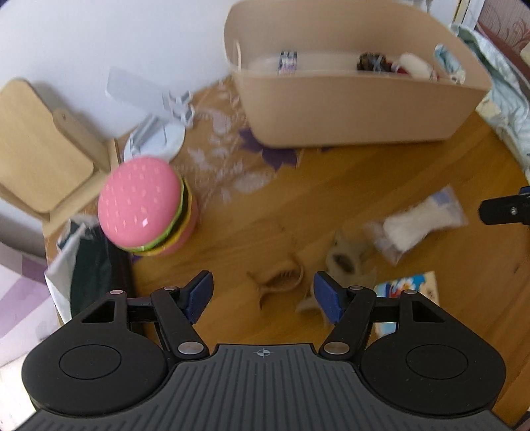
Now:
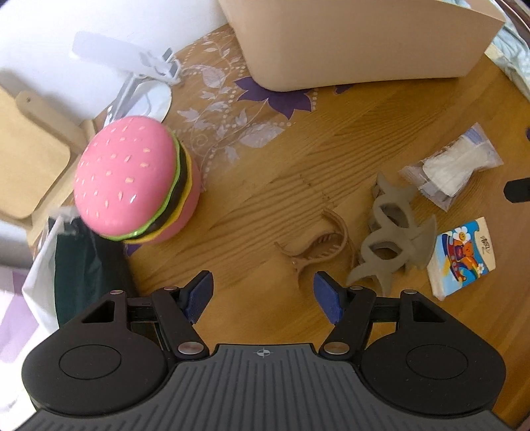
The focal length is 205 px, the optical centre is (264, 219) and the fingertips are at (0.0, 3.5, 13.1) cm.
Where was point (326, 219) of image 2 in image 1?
[290, 259]
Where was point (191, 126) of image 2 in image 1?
[197, 166]
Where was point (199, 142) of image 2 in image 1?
[202, 181]
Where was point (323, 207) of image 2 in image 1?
[290, 249]
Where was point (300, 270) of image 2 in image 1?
[262, 296]
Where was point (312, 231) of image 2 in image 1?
[277, 266]
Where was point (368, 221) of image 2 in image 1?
[324, 263]
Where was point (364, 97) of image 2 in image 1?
[344, 158]
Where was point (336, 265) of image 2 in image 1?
[291, 295]
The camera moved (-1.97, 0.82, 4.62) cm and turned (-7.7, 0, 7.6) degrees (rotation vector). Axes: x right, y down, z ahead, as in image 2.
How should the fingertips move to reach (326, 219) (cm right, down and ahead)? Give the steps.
Same point in image 1: (290, 259)
Lens distortion: small
Corrected for the turn = (290, 259) rotated by (7.7, 0, -7.6) degrees = (293, 227)
Shift in x = 293 − 326 = -33 px
Pixels from centre = 293 − 264 = 29 px
Depth = (focal length × move right − pixels from centre × move ahead) ÷ shift = (205 × (-1.97) − 29 × 4.62) ÷ (-33) = (-403.85 − 133.98) ÷ (-33) = -537.83 ÷ (-33) = 16.3 cm
Right of the camera ≈ 5.1 cm
Down from the camera ≈ 0.0 cm
From the fingertips = (right, down, depth) − fingertips = (5.1, 0.0, 16.3) − (0.0, 3.5, 13.1) = (5.1, -3.5, 3.2) cm
Is that point where the fingertips would close? no
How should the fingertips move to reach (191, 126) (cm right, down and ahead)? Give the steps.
Same point in image 1: (197, 166)
Lens distortion: too large to triangulate
Depth ≈ 19.0 cm
Right of the camera ≈ -7.6 cm
Down from the camera ≈ -9.8 cm
From the fingertips = (right, down, depth) − fingertips = (-7.6, -9.8, 19.0) − (0.0, 3.5, 13.1) = (-7.6, -13.3, 5.9) cm
Is that point where the fingertips would close? no
